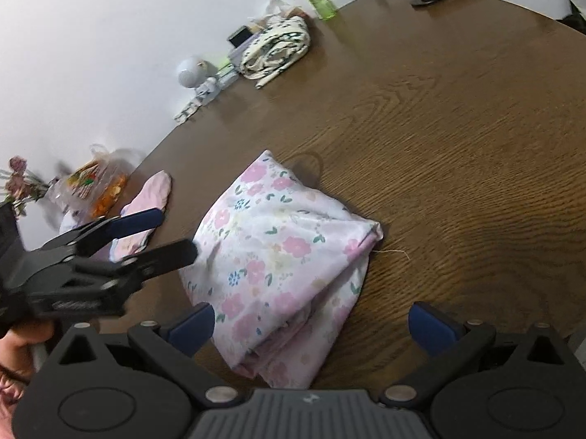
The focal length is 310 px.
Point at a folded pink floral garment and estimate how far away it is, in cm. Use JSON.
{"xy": [280, 256], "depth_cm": 18.1}
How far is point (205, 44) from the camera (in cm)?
64.6
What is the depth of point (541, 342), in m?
0.07
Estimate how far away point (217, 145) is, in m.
0.47
